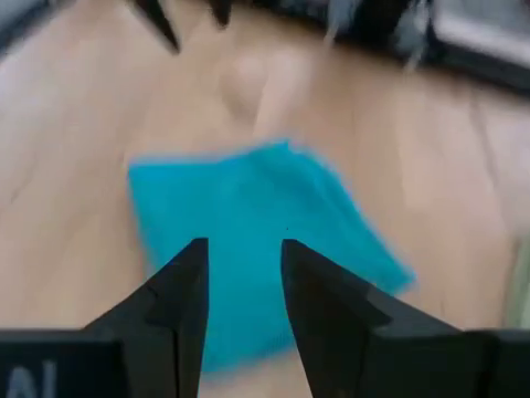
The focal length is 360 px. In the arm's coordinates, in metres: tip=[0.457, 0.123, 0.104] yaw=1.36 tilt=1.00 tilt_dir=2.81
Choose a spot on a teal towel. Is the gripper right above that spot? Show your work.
Teal towel: pixel (263, 197)
Spot straight below the gripper: (199, 353)
Error right in the picture ~ 0.043 m
Error up in the picture ~ 0.110 m
Picture right, in the arm's axes = (cos(yaw), sin(yaw)) = (cos(1.36), sin(1.36)) = (0.209, 0.978)
Picture up, in the arm's axes = (-sin(yaw), cos(yaw)) = (-0.978, 0.209)
Move = error right * picture right + error up * picture up = 0.043 * (0.209, 0.978) + 0.110 * (-0.978, 0.209) = (-0.099, 0.065) m
Target = tip + move = (0.457, 0.123) + (-0.099, 0.065) = (0.358, 0.188) m
Length of the move = sqrt((-0.099)**2 + 0.065**2) = 0.118 m
Lined up (within 0.02 m)? 0.118 >= 0.02, so no
